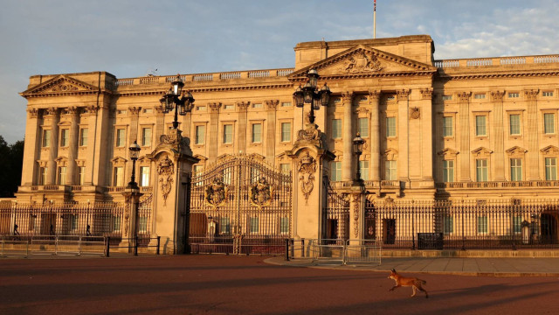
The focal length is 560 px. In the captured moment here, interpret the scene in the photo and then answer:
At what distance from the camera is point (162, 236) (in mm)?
25016

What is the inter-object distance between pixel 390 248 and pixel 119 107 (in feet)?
143

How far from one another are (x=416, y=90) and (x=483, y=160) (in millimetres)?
9227

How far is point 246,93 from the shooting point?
6009cm

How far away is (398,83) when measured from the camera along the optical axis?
54.3 metres

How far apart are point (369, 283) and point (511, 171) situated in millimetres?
42668

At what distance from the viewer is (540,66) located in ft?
172

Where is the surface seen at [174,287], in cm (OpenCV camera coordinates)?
(-242, 298, 1284)

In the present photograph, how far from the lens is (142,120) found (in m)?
63.0

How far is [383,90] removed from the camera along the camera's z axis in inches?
2149

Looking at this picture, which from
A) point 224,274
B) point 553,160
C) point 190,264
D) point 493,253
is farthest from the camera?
point 553,160

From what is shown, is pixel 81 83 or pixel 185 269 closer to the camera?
pixel 185 269

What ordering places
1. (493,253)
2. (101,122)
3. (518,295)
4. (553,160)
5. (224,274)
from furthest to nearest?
(101,122), (553,160), (493,253), (224,274), (518,295)

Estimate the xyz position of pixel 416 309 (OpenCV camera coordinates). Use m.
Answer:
(2.59, 2.87, 10.58)

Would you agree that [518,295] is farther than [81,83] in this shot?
No

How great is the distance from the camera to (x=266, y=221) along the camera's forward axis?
25688mm

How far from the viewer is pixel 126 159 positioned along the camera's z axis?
62.5 meters

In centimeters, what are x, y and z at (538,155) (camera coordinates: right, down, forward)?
(2406, -20, 5188)

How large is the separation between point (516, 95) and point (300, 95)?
36945 millimetres

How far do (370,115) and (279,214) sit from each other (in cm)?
3174

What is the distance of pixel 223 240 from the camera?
27266mm

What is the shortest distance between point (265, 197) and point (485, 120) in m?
35.7
